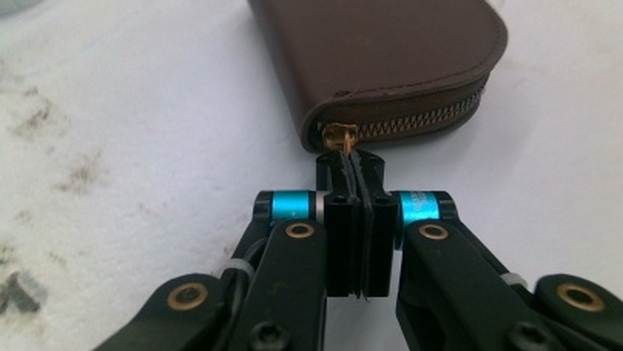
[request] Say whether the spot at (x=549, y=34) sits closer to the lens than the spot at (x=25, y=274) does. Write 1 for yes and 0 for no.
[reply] 0
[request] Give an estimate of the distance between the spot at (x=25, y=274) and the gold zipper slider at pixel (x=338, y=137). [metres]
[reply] I get 0.110 m.
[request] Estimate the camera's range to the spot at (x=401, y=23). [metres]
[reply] Depth: 0.115 m.
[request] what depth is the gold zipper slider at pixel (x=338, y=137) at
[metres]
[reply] The gold zipper slider at pixel (x=338, y=137) sits about 0.102 m away.
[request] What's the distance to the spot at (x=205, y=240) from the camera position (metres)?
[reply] 0.115 m.
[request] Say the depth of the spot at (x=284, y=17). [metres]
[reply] The camera is 0.120 m from the spot at (x=284, y=17).
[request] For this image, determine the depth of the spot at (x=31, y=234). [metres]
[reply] 0.116 m.
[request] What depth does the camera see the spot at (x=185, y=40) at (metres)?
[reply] Roughly 0.165 m.
